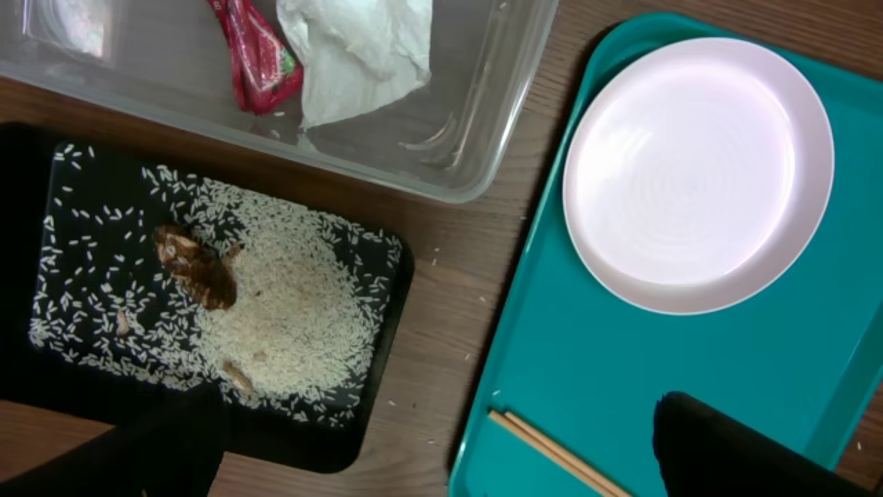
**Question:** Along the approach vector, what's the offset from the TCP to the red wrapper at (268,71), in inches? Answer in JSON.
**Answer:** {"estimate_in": 8.9}

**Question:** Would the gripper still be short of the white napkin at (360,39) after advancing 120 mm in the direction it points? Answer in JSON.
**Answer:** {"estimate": true}

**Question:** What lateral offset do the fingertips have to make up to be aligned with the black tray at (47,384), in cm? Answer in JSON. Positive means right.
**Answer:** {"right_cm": -29.3}

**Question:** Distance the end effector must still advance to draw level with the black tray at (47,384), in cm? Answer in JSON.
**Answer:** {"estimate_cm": 18.0}

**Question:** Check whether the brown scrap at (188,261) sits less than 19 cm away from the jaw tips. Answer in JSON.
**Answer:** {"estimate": false}

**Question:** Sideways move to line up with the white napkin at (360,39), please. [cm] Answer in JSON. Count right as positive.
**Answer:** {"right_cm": -4.8}

